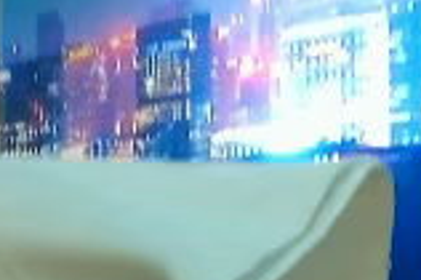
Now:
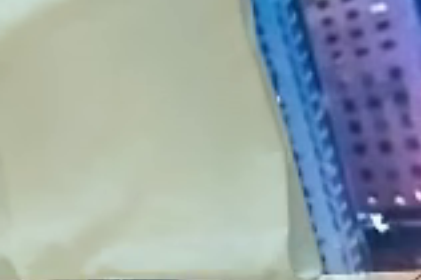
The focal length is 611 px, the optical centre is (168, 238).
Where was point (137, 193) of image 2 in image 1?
out of view
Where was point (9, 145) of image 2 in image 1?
out of view
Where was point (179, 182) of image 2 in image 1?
out of view
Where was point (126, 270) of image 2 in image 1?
out of view
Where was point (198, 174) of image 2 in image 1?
out of view
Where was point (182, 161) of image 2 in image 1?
out of view
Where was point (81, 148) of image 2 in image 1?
out of view
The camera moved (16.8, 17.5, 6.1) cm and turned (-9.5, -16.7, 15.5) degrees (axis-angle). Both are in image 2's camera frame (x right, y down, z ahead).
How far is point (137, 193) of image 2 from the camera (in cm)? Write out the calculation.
Match in image 1: out of view, so can't triangulate
Depth ~ 28.3 cm
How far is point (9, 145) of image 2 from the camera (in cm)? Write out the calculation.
Match in image 1: out of view, so can't triangulate
Depth ~ 34.1 cm
